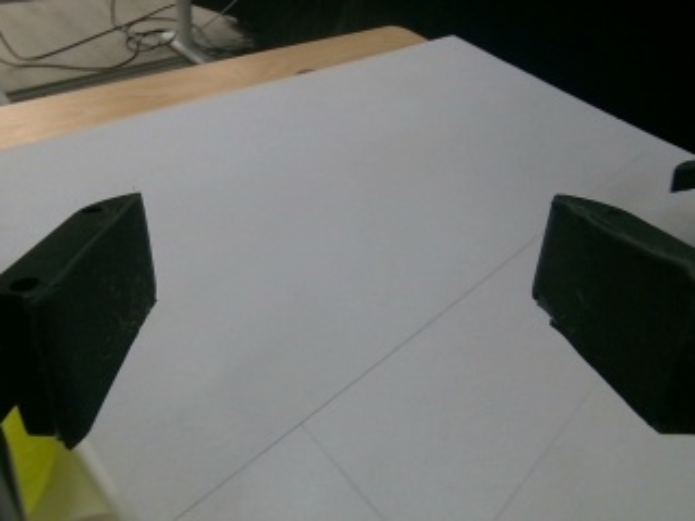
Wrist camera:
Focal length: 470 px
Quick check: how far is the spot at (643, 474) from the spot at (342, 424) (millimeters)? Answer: Roughly 161 millimeters.
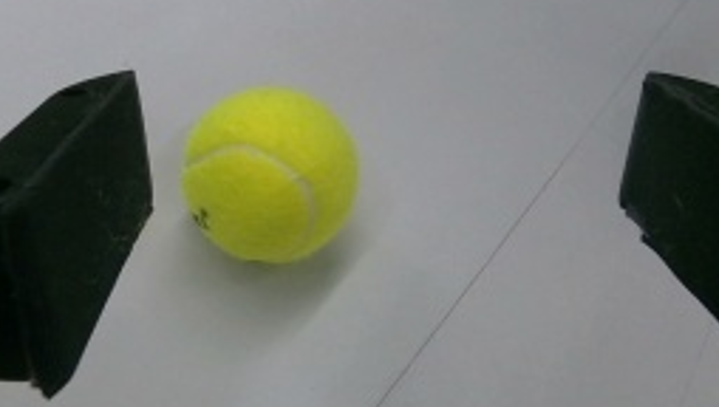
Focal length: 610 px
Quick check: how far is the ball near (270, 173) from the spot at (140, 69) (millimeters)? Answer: Roughly 135 millimeters.
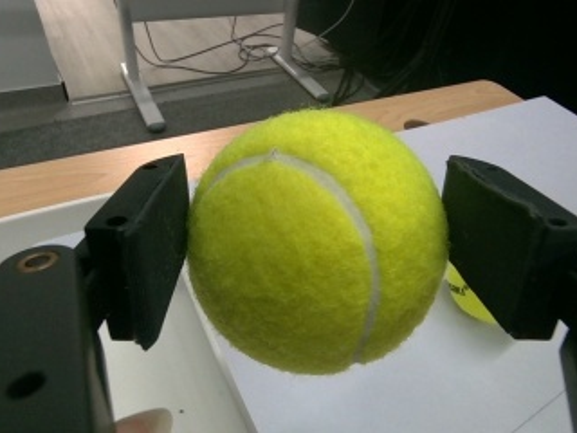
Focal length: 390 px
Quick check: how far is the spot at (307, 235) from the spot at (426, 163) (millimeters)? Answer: Roughly 406 millimeters.
